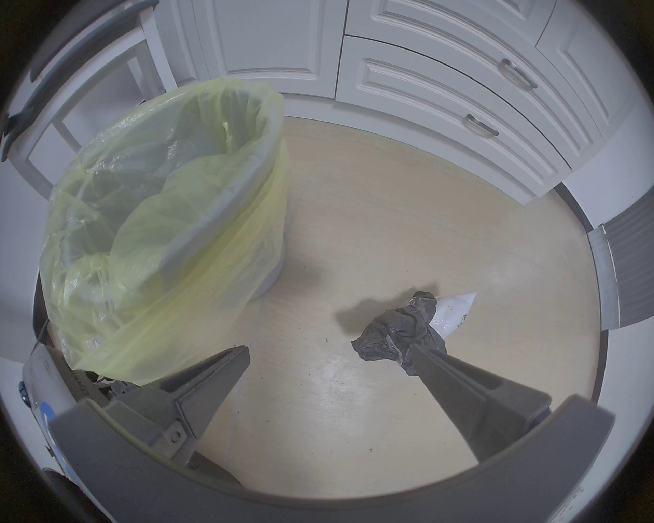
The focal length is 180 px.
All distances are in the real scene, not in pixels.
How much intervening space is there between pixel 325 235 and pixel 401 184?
24.3 centimetres

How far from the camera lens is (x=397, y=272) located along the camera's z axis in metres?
0.33

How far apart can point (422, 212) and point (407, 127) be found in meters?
0.27

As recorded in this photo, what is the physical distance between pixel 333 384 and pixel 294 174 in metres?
0.44

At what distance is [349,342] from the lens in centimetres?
28.2

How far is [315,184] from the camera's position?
380mm

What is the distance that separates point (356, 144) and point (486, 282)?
492 millimetres

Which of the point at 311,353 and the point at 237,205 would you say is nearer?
the point at 237,205

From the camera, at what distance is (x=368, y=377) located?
0.26 meters

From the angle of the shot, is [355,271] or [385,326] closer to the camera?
[385,326]

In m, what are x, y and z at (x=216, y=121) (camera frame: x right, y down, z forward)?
(-0.118, -0.150, 0.138)

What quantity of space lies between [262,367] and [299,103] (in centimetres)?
65.9

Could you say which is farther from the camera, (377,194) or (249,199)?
(377,194)

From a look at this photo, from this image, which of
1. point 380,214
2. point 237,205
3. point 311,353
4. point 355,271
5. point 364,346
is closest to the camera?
point 237,205

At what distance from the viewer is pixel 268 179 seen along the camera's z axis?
0.326ft

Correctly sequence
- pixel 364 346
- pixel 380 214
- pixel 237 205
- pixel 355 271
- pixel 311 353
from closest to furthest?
pixel 237 205
pixel 364 346
pixel 311 353
pixel 355 271
pixel 380 214

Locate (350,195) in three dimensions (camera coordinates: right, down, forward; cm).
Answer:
(5.2, -14.5, 37.7)

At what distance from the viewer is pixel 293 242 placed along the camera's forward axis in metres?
0.33

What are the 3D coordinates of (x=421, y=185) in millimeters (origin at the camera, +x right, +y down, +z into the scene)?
(247, -198, 408)

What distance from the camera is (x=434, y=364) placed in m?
0.07

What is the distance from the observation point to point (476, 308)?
1.032ft

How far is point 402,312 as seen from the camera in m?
0.26

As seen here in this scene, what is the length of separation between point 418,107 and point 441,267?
0.41m
